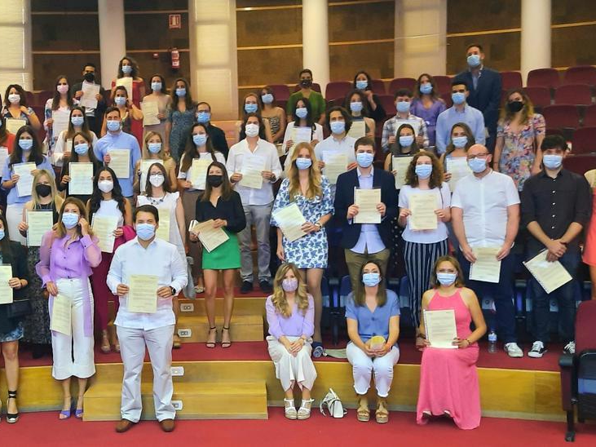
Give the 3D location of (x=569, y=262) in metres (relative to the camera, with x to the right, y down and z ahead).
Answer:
(2.17, 0.31, 6.60)

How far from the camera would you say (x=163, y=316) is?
237 inches

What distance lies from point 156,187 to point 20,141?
1470mm

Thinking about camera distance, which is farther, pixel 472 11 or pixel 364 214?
pixel 472 11

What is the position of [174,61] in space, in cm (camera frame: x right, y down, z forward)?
(-234, -306, 1485)

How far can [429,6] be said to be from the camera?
14.9 meters

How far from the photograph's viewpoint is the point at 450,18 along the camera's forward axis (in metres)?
15.0

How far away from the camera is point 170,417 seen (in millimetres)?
6060

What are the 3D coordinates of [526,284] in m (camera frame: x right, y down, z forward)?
(1.95, 0.52, 7.04)

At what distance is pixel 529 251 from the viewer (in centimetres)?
668

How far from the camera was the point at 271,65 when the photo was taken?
15.4 metres

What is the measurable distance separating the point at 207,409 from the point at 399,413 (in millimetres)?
1531

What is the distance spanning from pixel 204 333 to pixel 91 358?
1.26 meters

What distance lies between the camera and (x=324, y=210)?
697 cm

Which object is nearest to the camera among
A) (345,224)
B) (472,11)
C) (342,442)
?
(342,442)

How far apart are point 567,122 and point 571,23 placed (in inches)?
207

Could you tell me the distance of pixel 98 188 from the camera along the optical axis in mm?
6989

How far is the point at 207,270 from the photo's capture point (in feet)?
22.7

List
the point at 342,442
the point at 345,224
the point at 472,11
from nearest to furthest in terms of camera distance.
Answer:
the point at 342,442 < the point at 345,224 < the point at 472,11

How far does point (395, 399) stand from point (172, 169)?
113 inches

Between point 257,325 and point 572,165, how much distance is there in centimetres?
355

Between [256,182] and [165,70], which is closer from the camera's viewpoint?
[256,182]

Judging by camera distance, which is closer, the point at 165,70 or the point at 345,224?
the point at 345,224
